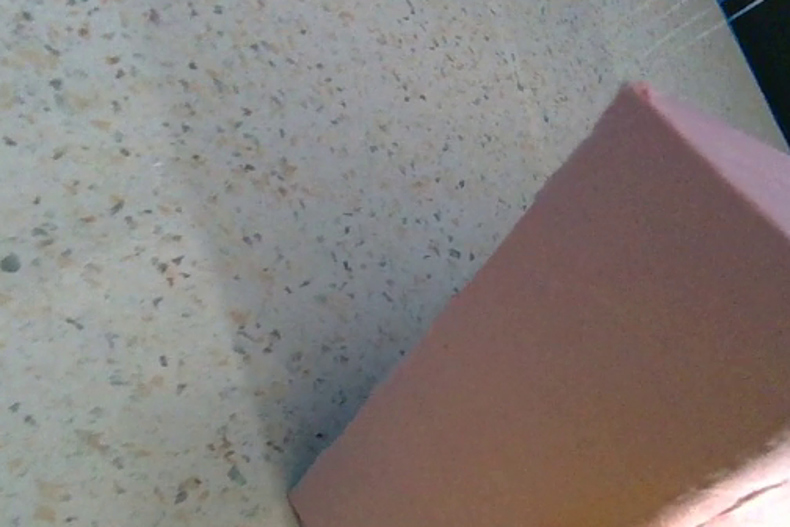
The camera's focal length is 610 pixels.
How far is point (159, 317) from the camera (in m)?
0.12
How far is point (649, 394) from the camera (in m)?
0.07
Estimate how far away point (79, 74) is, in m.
0.13
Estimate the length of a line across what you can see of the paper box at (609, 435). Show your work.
Physical size ≈ 4.5 cm
Edge pixels: (450, 304), (711, 520)
Apparent size = √((711 − 450)² + (520 − 304)²) = 339 px
